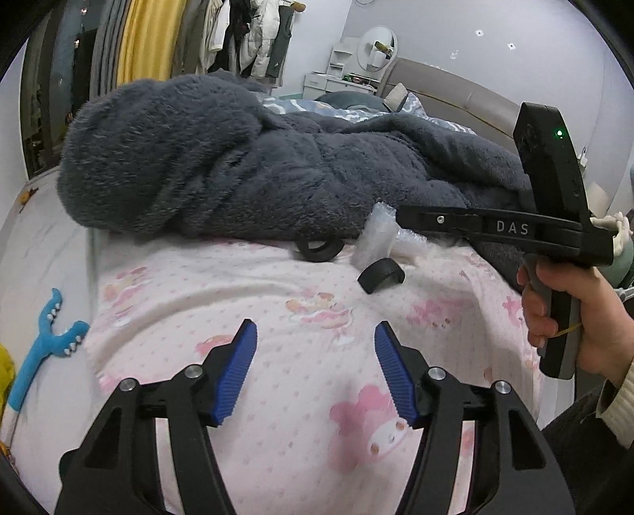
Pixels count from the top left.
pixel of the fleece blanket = (x=238, y=166)
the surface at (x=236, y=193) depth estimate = 19.9 cm.
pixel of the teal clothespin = No teal clothespin visible.
